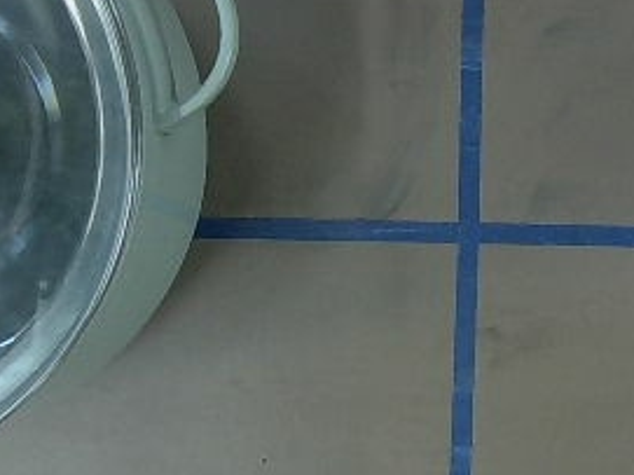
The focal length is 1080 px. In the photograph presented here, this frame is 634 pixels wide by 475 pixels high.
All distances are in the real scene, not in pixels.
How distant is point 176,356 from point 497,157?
0.576ft

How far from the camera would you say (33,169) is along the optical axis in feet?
1.424

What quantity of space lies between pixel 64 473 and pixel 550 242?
0.252 m

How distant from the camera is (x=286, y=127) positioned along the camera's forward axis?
0.504m

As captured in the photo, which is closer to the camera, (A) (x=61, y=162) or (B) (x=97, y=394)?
(A) (x=61, y=162)

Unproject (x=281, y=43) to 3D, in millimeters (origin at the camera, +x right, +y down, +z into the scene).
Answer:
(-16, -89, 501)

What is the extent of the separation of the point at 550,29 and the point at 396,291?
141 mm

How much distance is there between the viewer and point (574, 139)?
494mm

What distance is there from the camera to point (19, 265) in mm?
429

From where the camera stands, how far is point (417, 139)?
0.500 meters

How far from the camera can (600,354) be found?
0.499 m

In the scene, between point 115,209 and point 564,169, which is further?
point 564,169

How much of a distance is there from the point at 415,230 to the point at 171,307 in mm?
118

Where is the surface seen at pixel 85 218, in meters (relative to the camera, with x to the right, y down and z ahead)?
(-0.084, -0.007, 0.409)

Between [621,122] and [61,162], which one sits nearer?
[61,162]

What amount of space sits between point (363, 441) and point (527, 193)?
140mm

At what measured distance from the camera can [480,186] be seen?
1.637ft

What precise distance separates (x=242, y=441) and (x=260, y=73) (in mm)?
172

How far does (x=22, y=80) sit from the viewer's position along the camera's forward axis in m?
0.437

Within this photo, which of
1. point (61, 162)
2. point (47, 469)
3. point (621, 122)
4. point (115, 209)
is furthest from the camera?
point (47, 469)

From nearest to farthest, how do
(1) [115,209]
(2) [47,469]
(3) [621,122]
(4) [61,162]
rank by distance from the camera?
(1) [115,209]
(4) [61,162]
(3) [621,122]
(2) [47,469]

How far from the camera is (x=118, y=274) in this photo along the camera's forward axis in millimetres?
390

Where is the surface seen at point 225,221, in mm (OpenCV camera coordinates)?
(-42, -8, 509)
